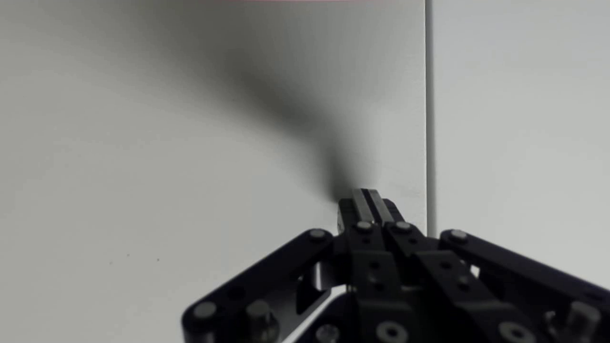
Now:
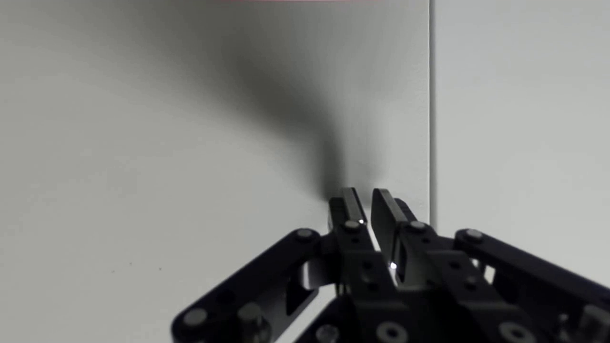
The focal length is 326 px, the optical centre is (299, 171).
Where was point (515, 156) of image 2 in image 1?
[514, 146]
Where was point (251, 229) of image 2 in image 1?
[249, 223]
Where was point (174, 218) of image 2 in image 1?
[171, 213]
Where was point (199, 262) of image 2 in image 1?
[197, 256]
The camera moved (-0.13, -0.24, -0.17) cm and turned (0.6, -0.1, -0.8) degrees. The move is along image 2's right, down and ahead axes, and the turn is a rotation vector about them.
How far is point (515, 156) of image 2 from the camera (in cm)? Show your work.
Match in image 1: (514, 146)
Lens distortion: small
Corrected for the turn = (514, 146) rotated by (-0.6, 0.1, 0.8) degrees = (515, 152)
Disparity in y = 152 − 156 = -4 px, too small to triangulate
Estimated depth ≈ 20.4 cm
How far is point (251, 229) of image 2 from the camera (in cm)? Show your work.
Match in image 1: (249, 223)
Lens distortion: small
Corrected for the turn = (249, 223) rotated by (-0.6, 0.1, 0.8) degrees = (249, 226)
Disparity in y = 226 − 229 = -3 px, too small to triangulate
Estimated depth ≈ 19.2 cm
